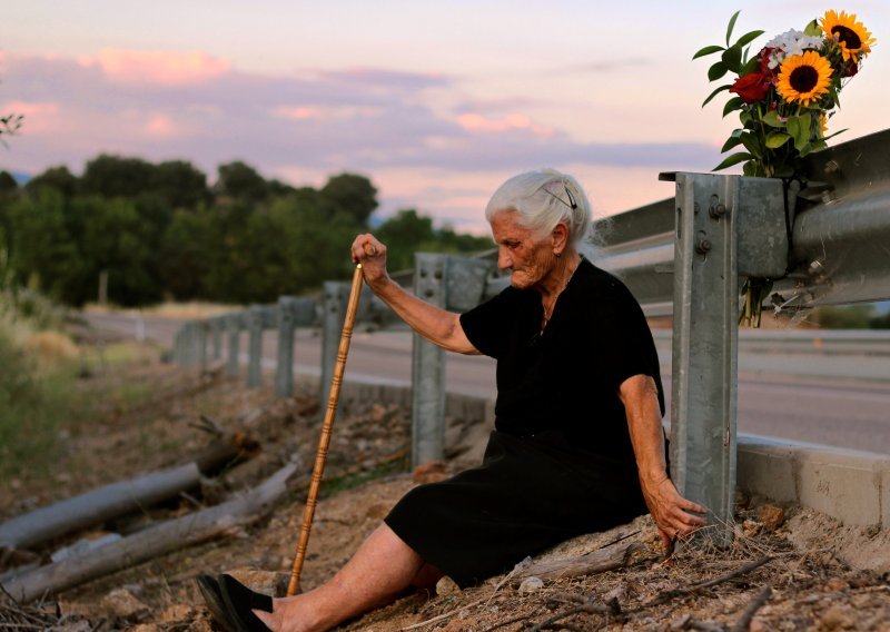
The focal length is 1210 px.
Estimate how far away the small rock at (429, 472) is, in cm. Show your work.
Endpoints: (412, 474), (446, 469)
Real span ~ 17.7 cm
Apparent span = sqrt((446 - 412)**2 + (474 - 469)**2) = 34 px
Distance from the camera = focal length * real span / apparent span = 1210 * 17.7 / 34 = 629.9 cm
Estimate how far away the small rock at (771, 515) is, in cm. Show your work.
Endpoints: (769, 503), (769, 531)
Real span ~ 8.9 cm
Apparent span = 531 - 503 = 28 px
Distance from the camera = focal length * real span / apparent span = 1210 * 8.9 / 28 = 384.6 cm
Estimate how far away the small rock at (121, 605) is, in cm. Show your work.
Endpoints: (100, 605), (148, 605)
Real span ~ 20.3 cm
Apparent span = 148 - 100 = 48 px
Distance from the camera = focal length * real span / apparent span = 1210 * 20.3 / 48 = 511.7 cm
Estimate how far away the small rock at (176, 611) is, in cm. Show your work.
Endpoints: (161, 615), (194, 610)
Real span ~ 12.9 cm
Apparent span = sqrt((194 - 161)**2 + (615 - 610)**2) = 33 px
Distance from the camera = focal length * real span / apparent span = 1210 * 12.9 / 33 = 473.0 cm
